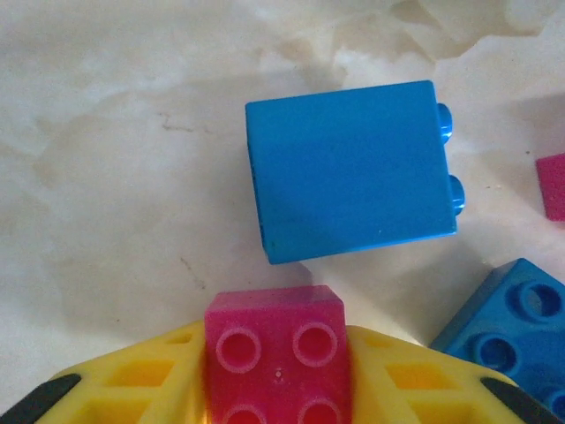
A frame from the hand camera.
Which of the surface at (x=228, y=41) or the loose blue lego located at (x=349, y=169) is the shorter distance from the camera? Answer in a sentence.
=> Of the surface at (x=228, y=41) and the loose blue lego located at (x=349, y=169), the lower depth value goes to the loose blue lego located at (x=349, y=169).
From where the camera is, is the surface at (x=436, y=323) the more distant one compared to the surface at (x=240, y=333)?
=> Yes.
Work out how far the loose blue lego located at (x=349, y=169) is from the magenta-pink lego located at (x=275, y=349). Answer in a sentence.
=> The 3D distance between the loose blue lego located at (x=349, y=169) and the magenta-pink lego located at (x=275, y=349) comes to 0.041 m.
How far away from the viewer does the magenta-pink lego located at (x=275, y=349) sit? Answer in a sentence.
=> The magenta-pink lego located at (x=275, y=349) appears at a camera distance of 0.074 m.
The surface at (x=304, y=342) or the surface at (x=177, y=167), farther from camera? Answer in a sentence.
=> Of the pair the surface at (x=304, y=342) and the surface at (x=177, y=167), the one farther out is the surface at (x=177, y=167).
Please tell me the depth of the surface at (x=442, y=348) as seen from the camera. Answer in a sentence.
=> Relative to the camera, the surface at (x=442, y=348) sits at a depth of 0.086 m.
